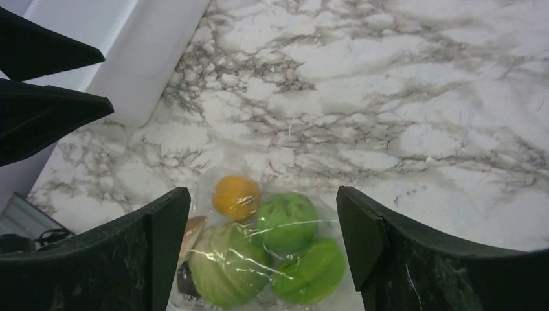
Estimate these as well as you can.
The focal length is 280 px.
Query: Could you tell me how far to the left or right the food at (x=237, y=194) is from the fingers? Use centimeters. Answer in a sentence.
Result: The side offset from the fingertips to the food at (x=237, y=194) works out to 4.0 centimeters left.
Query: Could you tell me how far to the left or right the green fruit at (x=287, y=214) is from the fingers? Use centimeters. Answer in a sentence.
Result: The side offset from the fingertips to the green fruit at (x=287, y=214) works out to 2.0 centimeters right.
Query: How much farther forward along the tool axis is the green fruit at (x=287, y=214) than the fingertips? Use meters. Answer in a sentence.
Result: The gripper's remaining advance to be level with the green fruit at (x=287, y=214) is 0.073 meters.
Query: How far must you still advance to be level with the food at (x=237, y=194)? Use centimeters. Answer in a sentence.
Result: For the fingertips to be even with the food at (x=237, y=194), the arm must advance 10.6 centimeters.
